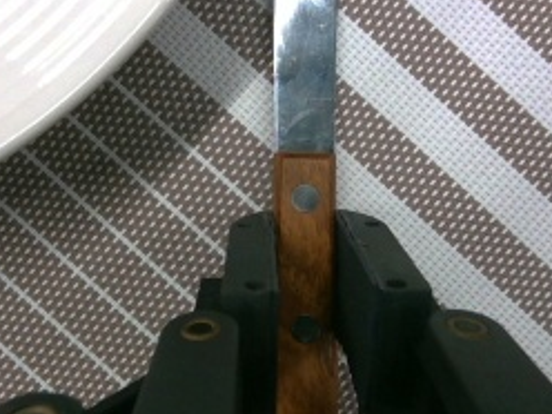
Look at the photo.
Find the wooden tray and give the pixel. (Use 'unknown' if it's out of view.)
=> unknown
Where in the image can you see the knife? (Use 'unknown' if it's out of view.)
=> 306,174
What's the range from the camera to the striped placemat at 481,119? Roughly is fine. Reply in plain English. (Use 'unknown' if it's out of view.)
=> Approximately 11cm.
